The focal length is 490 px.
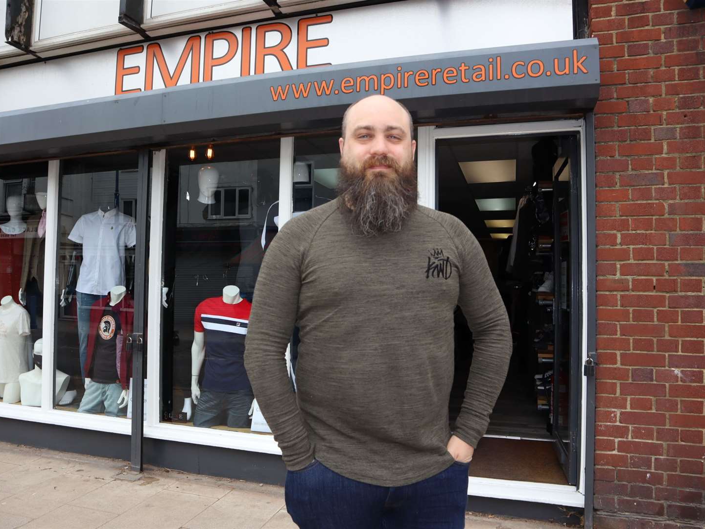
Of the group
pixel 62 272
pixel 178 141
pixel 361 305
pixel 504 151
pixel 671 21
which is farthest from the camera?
pixel 504 151

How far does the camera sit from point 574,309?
3.26m

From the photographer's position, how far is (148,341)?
4.08 m

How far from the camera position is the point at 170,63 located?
406cm

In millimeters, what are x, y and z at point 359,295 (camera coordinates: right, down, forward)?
(19, 85, 1374)

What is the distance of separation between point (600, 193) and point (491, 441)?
2644 millimetres

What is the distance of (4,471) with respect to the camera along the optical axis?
395cm

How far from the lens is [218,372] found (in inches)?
163

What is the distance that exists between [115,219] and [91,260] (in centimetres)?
46

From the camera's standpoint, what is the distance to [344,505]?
1.37 metres

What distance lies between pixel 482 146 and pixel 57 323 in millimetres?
4760

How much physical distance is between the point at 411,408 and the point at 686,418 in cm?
241

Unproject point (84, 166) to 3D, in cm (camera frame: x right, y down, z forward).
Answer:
(-250, -91, 454)

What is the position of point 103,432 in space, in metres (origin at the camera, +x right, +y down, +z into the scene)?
(-2.15, 1.45, 4.21)

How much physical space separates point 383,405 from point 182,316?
3.26 m

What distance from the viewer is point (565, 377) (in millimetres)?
4035

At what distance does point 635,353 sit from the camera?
2.99 m

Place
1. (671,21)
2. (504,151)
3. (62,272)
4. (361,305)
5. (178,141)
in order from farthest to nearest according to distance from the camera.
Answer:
(504,151) → (62,272) → (178,141) → (671,21) → (361,305)

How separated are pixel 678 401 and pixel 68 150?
15.8 ft

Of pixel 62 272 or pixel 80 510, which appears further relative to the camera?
pixel 62 272

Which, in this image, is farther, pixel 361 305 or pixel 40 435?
pixel 40 435

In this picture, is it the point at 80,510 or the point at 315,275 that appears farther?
the point at 80,510

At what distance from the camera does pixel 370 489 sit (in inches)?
53.9
